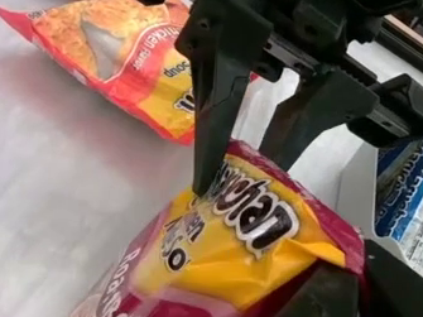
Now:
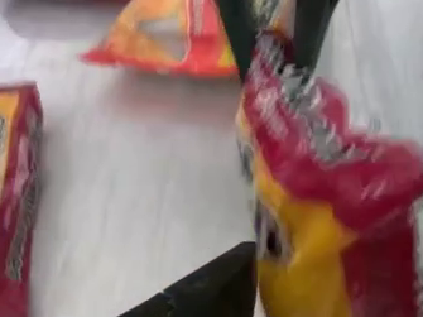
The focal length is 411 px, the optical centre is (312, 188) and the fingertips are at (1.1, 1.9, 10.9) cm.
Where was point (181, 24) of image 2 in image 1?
[123, 50]
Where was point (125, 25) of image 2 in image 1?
[70, 17]
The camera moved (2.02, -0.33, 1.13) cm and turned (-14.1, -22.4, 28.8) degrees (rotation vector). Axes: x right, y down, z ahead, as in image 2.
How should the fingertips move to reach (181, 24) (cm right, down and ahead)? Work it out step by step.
Same point in image 1: (123, 50)
Lens distortion: small
With the camera's turn undone = (123, 50) rotated by (14.1, 22.4, -28.8) degrees = (218, 25)
Shift in x = 218 - 181 = 37 px
Pixels from centre = 218 - 312 = -94 px
Depth = (focal length * move right - pixels from centre * move ahead) / shift = (411 * 2.02 - (-94) * 1.13) / 37 = (830.22 - (-106.22)) / 37 = 936.44 / 37 = 25.3 cm
Right of the camera = (x - centre x) * depth / focal length = (181 - 312) * 25.3 / 411 = -8.1 cm
Down from the camera = (y - centre y) * depth / focal length = (24 - 188) * 25.3 / 411 = -10.1 cm
From the fingertips = (right, down, depth) - fingertips = (-8.1, -10.1, 25.3) - (1.1, 1.9, 10.9) = (-9.2, -12.0, 14.4) cm
Is that point where the fingertips would close? no
